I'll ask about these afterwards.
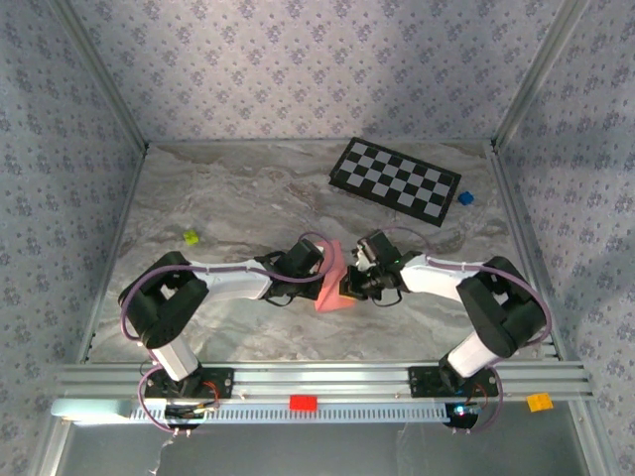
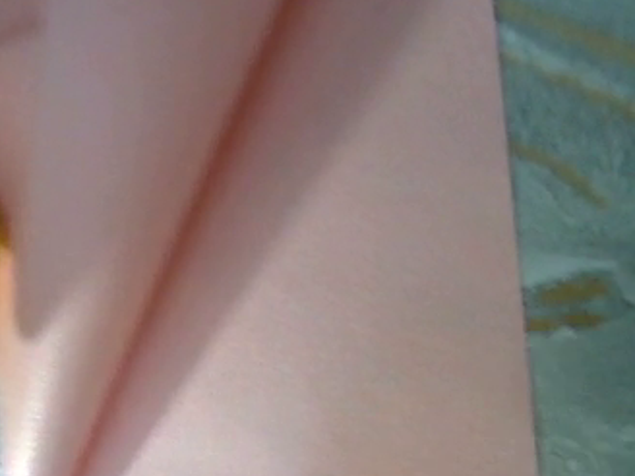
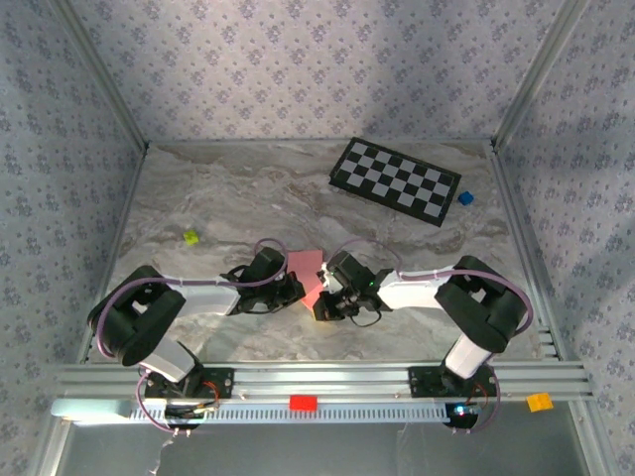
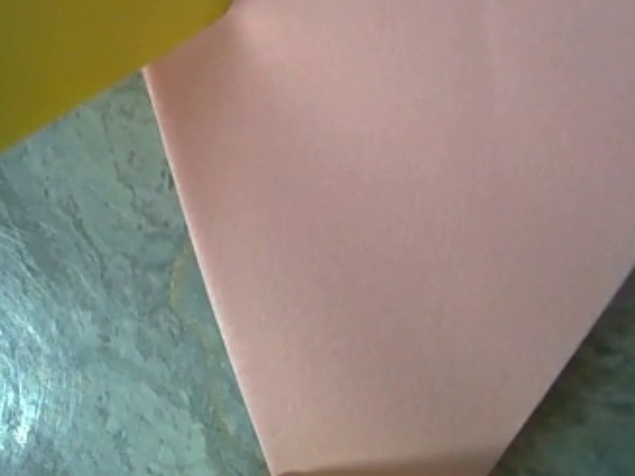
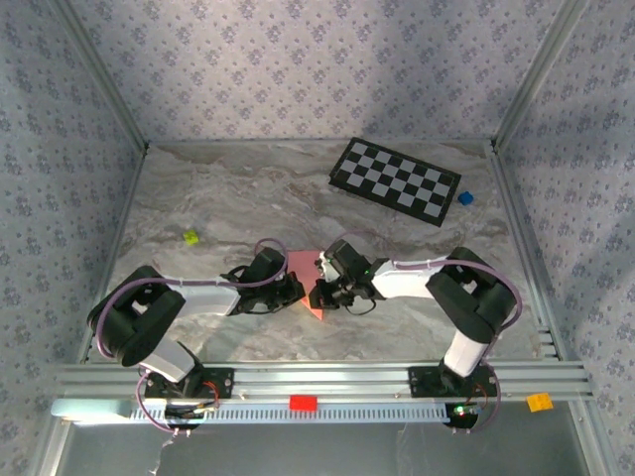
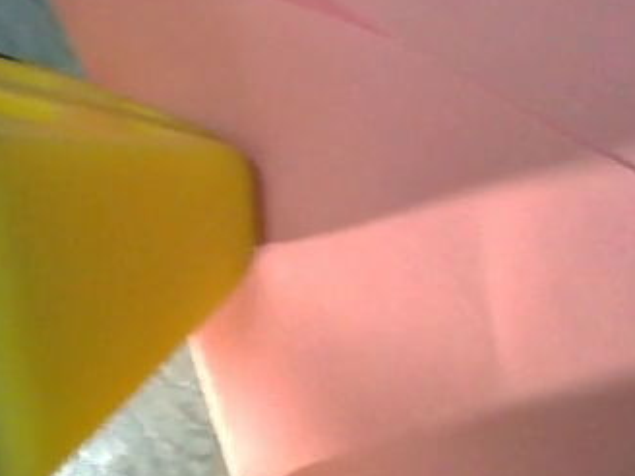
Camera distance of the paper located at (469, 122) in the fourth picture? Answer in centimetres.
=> Roughly 6.9 centimetres.
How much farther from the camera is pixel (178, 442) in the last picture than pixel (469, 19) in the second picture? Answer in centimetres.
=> 3.8 centimetres.
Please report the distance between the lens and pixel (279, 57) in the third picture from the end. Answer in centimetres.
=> Roughly 7.8 centimetres.
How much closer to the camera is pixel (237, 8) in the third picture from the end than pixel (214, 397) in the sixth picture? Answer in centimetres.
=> 2.2 centimetres.
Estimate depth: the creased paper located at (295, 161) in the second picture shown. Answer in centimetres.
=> Roughly 8.7 centimetres.
